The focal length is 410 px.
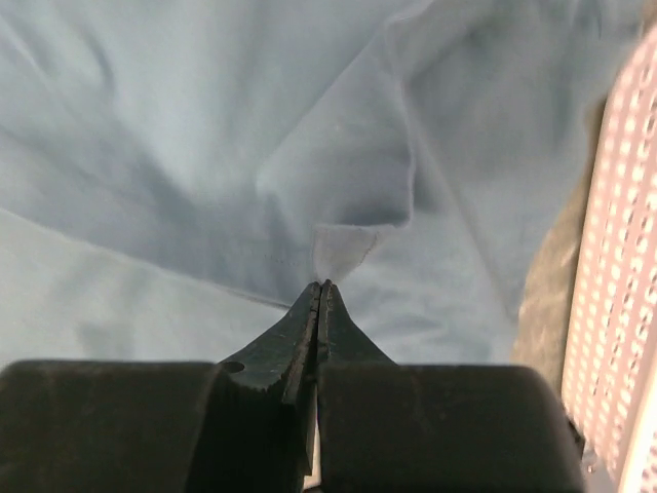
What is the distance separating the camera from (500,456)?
1.15 inches

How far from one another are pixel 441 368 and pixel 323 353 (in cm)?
5.2

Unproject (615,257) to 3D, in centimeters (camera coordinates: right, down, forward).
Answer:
(15.4, 0.7, 22.1)

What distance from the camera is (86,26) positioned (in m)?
0.157

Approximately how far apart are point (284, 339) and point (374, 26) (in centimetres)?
15.1

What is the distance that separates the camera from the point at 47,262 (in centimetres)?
19.0

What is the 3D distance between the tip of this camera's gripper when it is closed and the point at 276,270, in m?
0.072

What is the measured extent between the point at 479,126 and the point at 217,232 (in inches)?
5.80

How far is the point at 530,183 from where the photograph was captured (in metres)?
0.233

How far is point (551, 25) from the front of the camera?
0.652 feet

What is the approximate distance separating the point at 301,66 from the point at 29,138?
0.118 metres

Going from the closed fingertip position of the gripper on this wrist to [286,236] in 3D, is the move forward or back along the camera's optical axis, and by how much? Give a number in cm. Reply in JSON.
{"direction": "forward", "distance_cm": 6.0}

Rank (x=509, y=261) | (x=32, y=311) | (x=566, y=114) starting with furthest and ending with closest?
(x=509, y=261) → (x=566, y=114) → (x=32, y=311)

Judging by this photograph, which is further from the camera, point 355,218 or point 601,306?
point 601,306

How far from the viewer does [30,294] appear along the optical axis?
0.636ft

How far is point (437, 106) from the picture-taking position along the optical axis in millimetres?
202

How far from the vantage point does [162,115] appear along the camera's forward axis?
0.576 feet

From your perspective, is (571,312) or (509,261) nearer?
(509,261)

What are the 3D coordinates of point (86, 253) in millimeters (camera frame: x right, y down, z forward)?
(-121, 4, 192)

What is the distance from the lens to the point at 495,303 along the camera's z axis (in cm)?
25.8

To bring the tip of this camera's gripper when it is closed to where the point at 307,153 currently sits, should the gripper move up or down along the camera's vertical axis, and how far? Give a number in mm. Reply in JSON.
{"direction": "up", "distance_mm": 62}

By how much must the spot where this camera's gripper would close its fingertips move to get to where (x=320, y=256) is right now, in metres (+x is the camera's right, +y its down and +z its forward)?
(-0.003, -0.012, 0.064)

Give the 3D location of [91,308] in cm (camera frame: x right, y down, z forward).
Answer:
(-12.5, 3.3, 20.4)

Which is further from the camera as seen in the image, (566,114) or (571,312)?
(571,312)

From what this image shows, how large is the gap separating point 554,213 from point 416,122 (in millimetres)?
112

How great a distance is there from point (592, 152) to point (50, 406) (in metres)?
0.273

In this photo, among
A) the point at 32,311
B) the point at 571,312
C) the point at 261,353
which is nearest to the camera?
the point at 261,353
